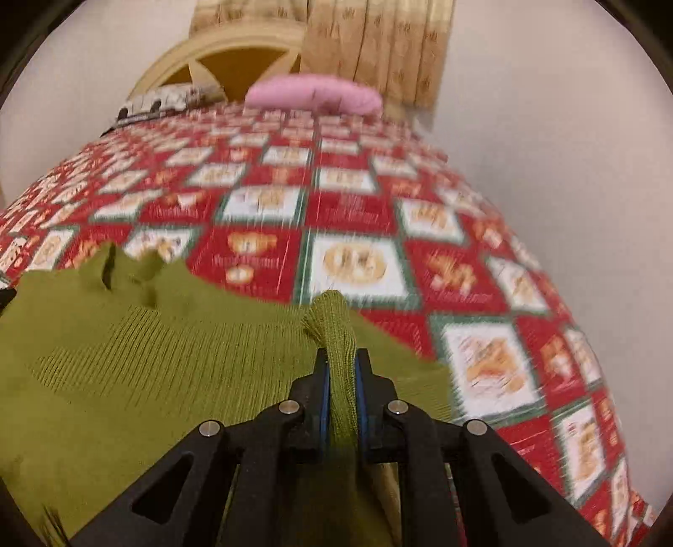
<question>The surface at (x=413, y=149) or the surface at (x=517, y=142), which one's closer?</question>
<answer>surface at (x=413, y=149)</answer>
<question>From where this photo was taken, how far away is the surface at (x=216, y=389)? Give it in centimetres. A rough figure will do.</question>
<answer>11</answer>
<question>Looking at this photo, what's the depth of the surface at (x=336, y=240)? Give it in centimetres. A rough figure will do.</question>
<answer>23</answer>
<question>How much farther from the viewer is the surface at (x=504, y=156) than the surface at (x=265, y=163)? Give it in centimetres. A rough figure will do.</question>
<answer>87</answer>
